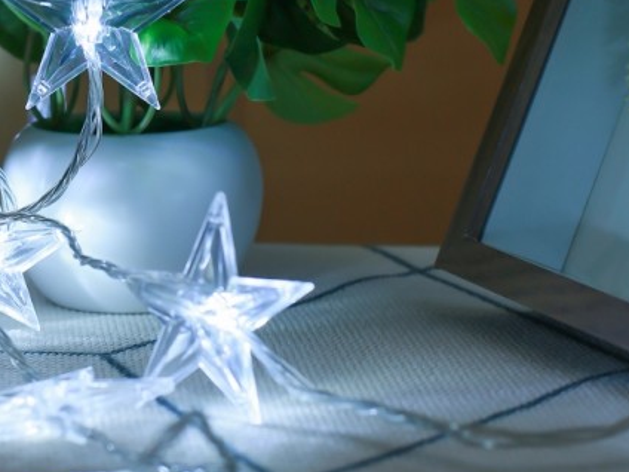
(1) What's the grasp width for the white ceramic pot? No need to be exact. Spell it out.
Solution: Seven centimetres
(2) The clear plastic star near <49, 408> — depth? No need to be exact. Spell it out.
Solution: Fifty-seven centimetres
